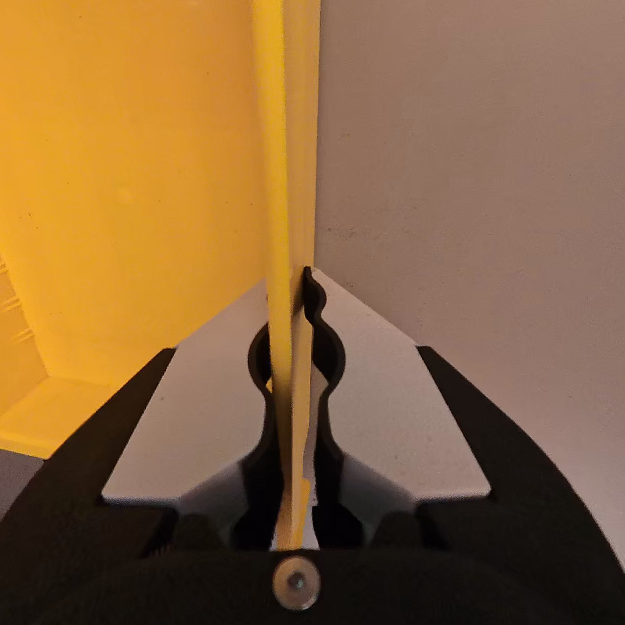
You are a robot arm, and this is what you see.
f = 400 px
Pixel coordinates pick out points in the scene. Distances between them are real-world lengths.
The direct distance between pixel <65, 389> and pixel <0, 160> works out to 13.4 cm.
The z-distance from the camera to the yellow bin at <85, 87> is 16.3 cm.
In terms of distance to the camera, between pixel <251, 412> and pixel <0, 160> the larger belongs to pixel <0, 160>.
The real-world distance between the yellow bin at <85, 87> and pixel <251, 412> is approximately 16.5 cm.
distance from pixel <471, 48> to pixel <149, 327> is roughly 19.5 cm
Measured from the camera, the farther of pixel <165, 39> and pixel <173, 313> is pixel <173, 313>.
Pixel <471, 48> appears at a camera distance of 13.7 cm.
